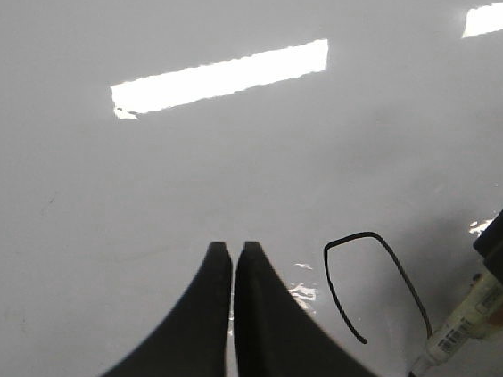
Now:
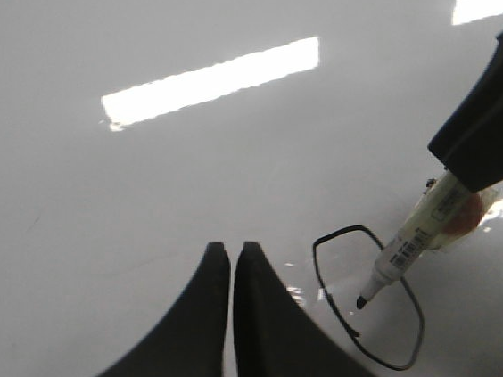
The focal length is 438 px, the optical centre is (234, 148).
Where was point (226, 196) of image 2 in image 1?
[237, 193]
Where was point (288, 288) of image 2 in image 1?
[292, 288]
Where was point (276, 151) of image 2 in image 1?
[289, 150]
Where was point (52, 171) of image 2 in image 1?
[60, 157]
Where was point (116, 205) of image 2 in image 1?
[124, 195]
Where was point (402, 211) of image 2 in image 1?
[414, 219]
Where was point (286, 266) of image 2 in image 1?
[296, 265]
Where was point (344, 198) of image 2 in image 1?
[356, 202]
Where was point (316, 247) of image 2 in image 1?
[327, 251]
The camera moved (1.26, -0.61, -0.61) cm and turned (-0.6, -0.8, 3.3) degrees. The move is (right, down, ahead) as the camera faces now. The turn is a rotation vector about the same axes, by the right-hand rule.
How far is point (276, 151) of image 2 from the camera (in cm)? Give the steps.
In image 1: (289, 150)
Lens distortion: small
With the camera's turn undone = (289, 150) rotated by (0.6, 0.8, -3.3) degrees = (295, 142)
Shift in x = 295 − 276 = 19 px
Pixels from centre = 295 − 234 = 61 px
Depth = (focal length × move right − pixels from centre × move ahead) ÷ shift = (438 × 1.26 − 61 × (-0.61)) ÷ 19 = (551.88 − (-37.21)) ÷ 19 = 589.09 ÷ 19 = 31.0 cm
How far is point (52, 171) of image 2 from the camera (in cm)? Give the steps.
In image 1: (60, 157)
Lens distortion: small
With the camera's turn undone = (60, 157) rotated by (0.6, 0.8, -3.3) degrees = (68, 162)
Shift in x = 68 − 52 = 16 px
Pixels from centre = 68 − 234 = -166 px
Depth = (focal length × move right − pixels from centre × move ahead) ÷ shift = (438 × 1.26 − (-166) × (-0.61)) ÷ 16 = (551.88 − 101.26) ÷ 16 = 450.62 ÷ 16 = 28.2 cm
